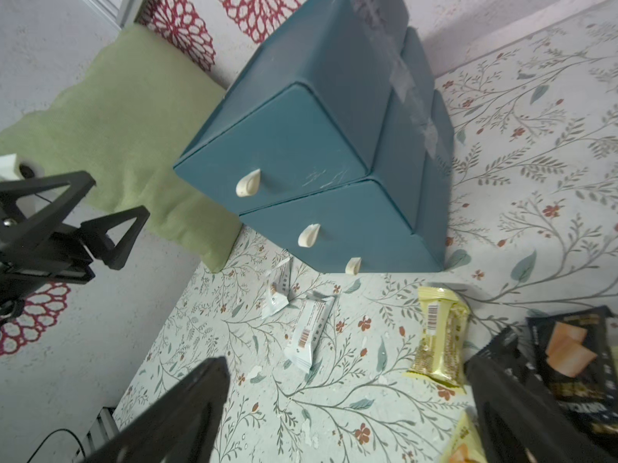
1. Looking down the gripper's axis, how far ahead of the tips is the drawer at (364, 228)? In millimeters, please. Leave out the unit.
152
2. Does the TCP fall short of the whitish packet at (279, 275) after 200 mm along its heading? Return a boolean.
True
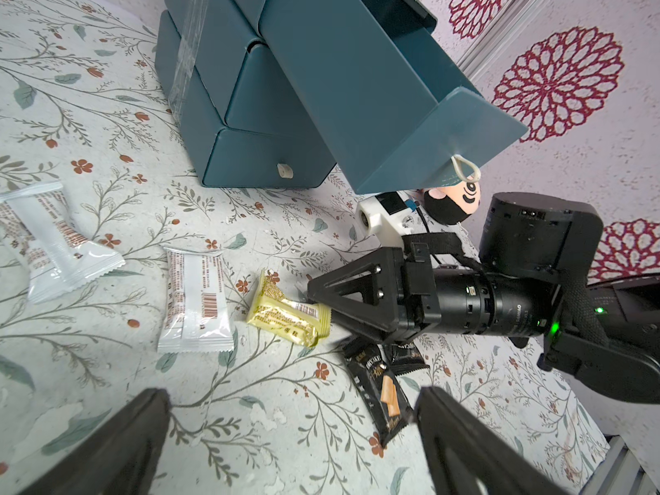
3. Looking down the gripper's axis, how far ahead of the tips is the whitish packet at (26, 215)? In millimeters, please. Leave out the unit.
109
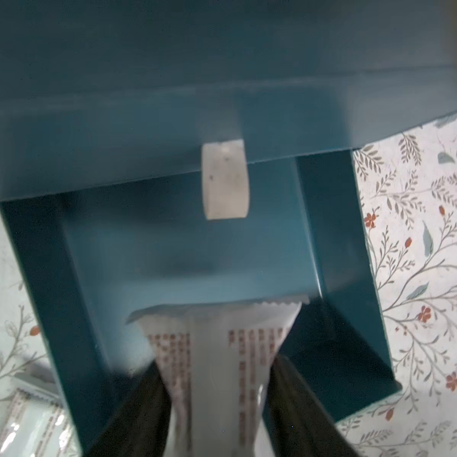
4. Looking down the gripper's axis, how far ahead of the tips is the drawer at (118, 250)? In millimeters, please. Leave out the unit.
91
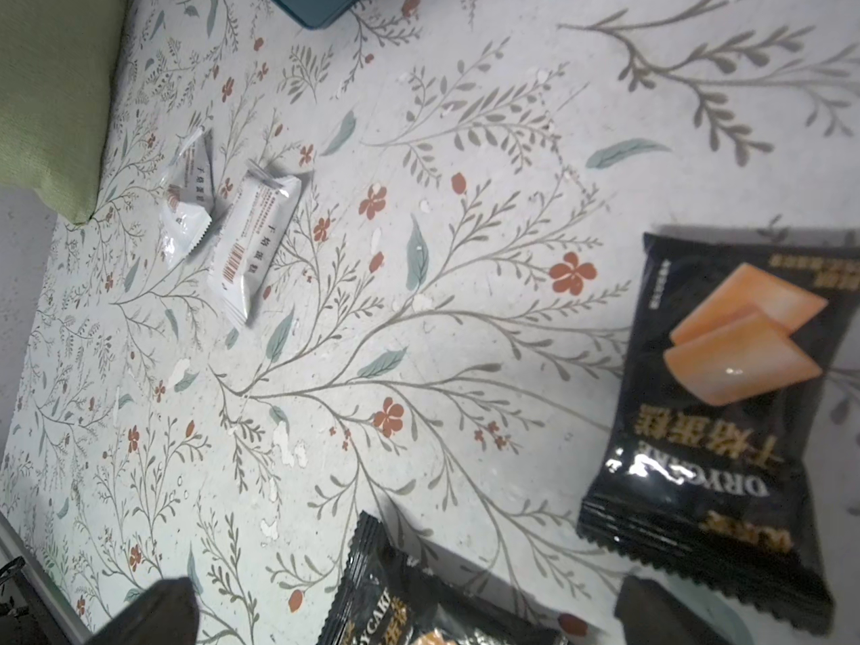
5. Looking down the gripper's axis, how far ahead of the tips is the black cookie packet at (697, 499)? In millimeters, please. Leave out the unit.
20
